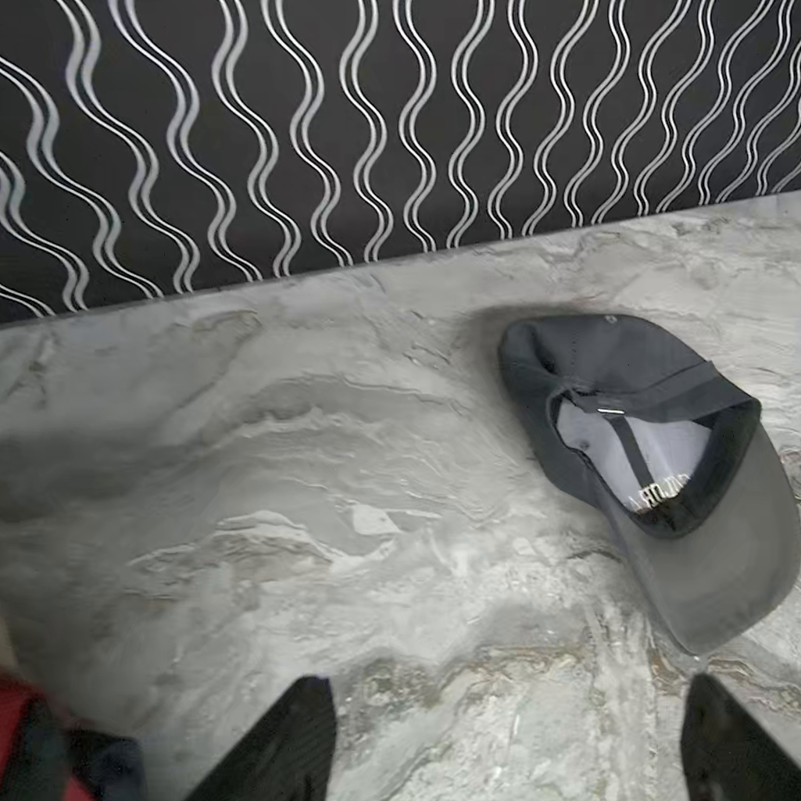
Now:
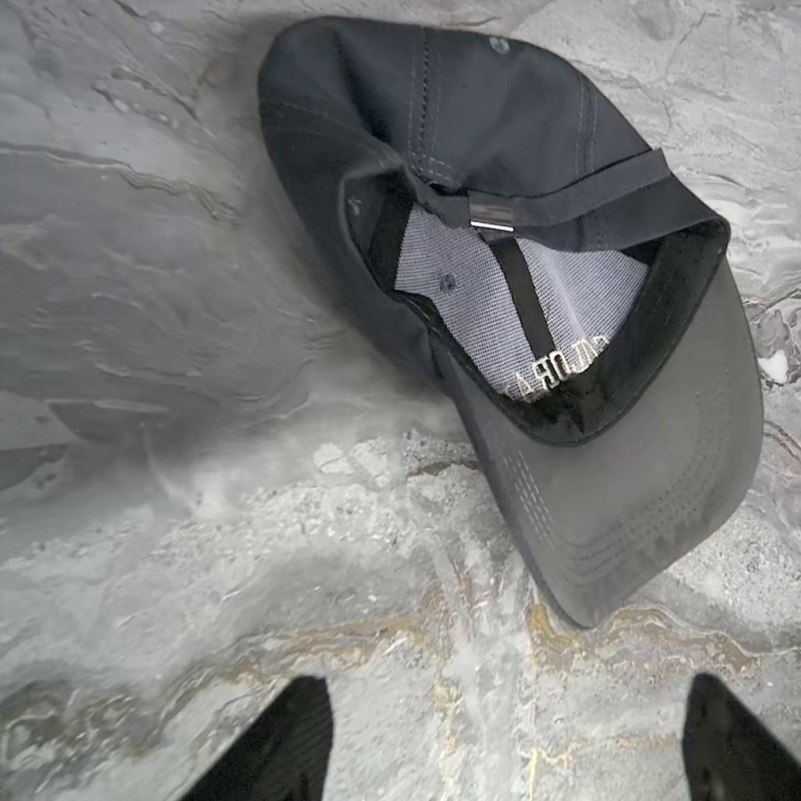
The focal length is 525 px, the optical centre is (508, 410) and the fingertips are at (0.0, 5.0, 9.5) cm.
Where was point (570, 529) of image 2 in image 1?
[674, 593]
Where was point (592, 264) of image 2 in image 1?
[674, 430]
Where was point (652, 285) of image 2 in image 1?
[714, 441]
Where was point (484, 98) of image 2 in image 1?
[604, 345]
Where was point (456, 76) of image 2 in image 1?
[589, 338]
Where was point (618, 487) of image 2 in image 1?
[703, 569]
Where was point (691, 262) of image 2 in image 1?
[738, 426]
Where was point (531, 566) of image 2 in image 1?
[654, 616]
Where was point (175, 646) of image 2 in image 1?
[445, 647]
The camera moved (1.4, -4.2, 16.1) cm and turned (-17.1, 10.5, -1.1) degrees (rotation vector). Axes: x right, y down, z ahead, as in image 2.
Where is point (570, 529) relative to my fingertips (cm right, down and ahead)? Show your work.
Same point in image 1: (674, 593)
Lens distortion: small, but non-square pixels can throw off triangulation
Depth ~ 21.9 cm
Right of the camera ~ 2.6 cm
Down from the camera ~ 4.7 cm
From the fingertips = (right, down, depth) - fingertips = (2.6, 4.7, 21.9) - (0.0, 5.0, 9.5) = (2.6, -0.3, 12.4) cm
Between the fingers? no
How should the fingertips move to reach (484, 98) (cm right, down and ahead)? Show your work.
Same point in image 1: (604, 345)
Lens distortion: small, but non-square pixels can throw off triangulation
Depth ~ 22.1 cm
Right of the camera ~ -1.0 cm
Down from the camera ~ -12.3 cm
From the fingertips = (right, down, depth) - fingertips = (-1.0, -12.3, 22.1) - (0.0, 5.0, 9.5) = (-1.0, -17.3, 12.6) cm
Between the fingers? no
